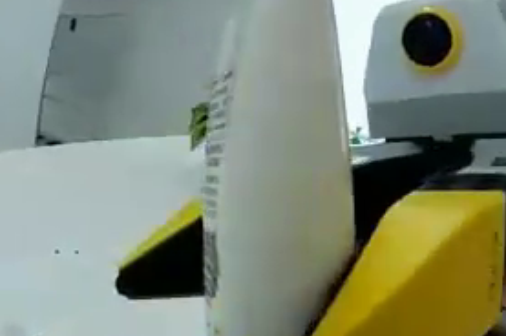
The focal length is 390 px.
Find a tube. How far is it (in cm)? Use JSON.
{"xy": [276, 194], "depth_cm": 6.1}
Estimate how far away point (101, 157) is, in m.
1.075
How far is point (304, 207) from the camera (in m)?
0.062
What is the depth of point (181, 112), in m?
2.700
